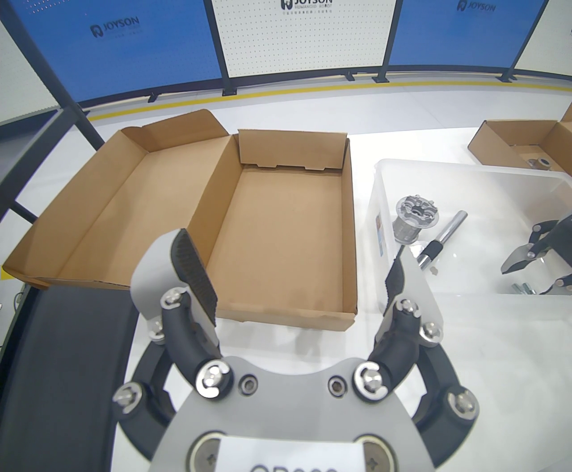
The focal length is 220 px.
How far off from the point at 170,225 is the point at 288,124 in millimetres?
1355

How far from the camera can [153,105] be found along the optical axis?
1649 millimetres

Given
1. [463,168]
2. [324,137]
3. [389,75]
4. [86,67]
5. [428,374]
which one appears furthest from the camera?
[389,75]

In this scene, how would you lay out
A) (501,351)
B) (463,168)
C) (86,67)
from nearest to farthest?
(501,351), (463,168), (86,67)

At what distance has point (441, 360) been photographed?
7.6cm

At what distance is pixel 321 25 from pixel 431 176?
1.729 metres

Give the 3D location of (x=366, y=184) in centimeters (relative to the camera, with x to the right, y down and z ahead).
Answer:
(16.0, -10.2, 40.0)

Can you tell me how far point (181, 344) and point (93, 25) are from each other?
80.15 inches

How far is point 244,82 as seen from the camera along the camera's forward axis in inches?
63.42

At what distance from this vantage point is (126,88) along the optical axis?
148.5 centimetres

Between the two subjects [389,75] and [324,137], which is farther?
[389,75]

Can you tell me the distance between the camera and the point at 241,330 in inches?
10.78

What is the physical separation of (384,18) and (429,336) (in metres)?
2.158

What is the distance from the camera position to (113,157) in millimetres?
394

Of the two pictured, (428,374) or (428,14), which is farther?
(428,14)

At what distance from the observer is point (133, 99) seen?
1667mm

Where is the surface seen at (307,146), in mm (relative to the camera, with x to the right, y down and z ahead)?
(47, -165, 382)

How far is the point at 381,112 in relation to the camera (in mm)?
1447

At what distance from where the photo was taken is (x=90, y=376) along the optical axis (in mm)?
249

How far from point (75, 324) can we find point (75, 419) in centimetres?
12.1

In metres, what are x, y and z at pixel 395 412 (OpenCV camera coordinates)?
(0.031, 0.047, 0.055)

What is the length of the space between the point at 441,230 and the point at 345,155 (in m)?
0.200

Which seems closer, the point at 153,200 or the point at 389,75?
the point at 153,200
